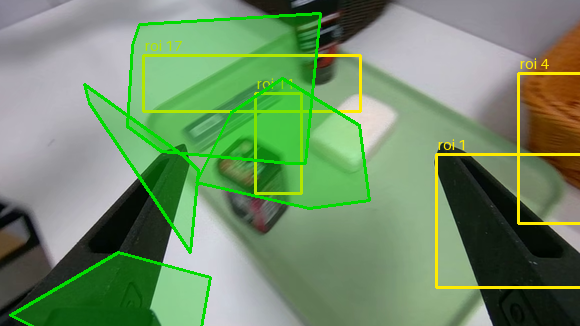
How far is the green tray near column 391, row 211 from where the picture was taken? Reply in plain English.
The camera is 0.311 m from the green tray near column 391, row 211.
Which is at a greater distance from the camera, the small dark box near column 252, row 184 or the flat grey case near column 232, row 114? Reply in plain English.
I'd go with the flat grey case.
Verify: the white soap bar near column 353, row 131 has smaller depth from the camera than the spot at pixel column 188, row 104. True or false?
true
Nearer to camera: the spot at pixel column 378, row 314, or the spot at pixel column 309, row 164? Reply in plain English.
That's the spot at pixel column 378, row 314.
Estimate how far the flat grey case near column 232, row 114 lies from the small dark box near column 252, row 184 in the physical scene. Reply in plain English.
My estimate is 0.164 m.
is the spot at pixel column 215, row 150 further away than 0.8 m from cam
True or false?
false
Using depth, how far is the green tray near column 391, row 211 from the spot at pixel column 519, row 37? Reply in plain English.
About 0.319 m apart.
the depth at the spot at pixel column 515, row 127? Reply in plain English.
Close to 0.379 m.
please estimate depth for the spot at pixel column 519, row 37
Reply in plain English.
Looks like 0.435 m.
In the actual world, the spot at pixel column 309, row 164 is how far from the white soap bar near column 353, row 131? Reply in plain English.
About 0.057 m, straight-line.
